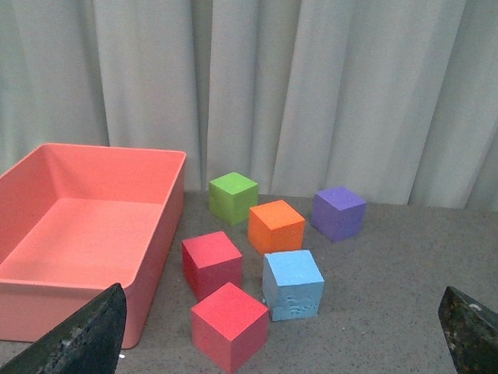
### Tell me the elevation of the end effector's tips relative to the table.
~276 millimetres

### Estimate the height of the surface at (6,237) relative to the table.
~27 millimetres

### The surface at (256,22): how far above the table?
~296 millimetres

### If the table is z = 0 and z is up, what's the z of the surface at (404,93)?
~212 millimetres

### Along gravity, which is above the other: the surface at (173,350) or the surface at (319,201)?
The surface at (319,201)

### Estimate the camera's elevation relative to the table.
~347 millimetres

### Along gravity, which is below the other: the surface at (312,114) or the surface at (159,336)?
The surface at (159,336)

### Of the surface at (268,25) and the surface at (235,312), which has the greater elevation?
The surface at (268,25)

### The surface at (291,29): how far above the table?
~289 millimetres

